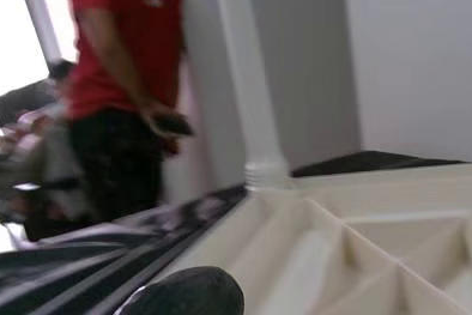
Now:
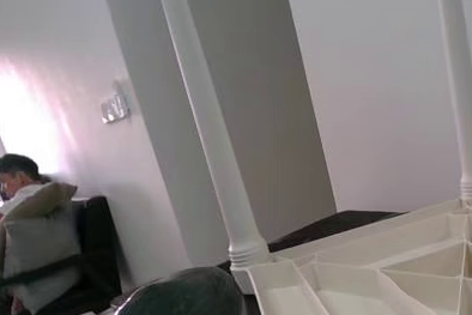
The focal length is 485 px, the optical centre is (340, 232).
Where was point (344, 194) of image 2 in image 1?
[374, 128]
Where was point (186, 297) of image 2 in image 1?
on the gripper
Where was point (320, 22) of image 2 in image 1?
out of view
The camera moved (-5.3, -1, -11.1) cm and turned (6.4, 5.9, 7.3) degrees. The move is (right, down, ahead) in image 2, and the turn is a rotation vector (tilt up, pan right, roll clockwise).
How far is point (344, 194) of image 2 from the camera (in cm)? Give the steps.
Match in image 1: (374, 128)
Lens distortion: small
With the camera's turn undone = (374, 128) rotated by (-6.4, -5.9, -7.3) degrees = (314, 183)
Disparity in x = 314 - 344 = -30 px
Pixels from centre = 314 - 340 = -26 px
Depth = (focal length · move right - pixels from centre · move ahead) / disparity = (485 · (-5.3) - (-26) · (-11.1)) / (-30) = (-2570.5 - 288.6) / (-30) = -2859.1 / (-30) = 95.3 cm
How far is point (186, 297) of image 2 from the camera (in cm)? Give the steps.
Match in image 1: it moves with the camera, so can't triangulate
Estimated depth ≈ 8.1 cm
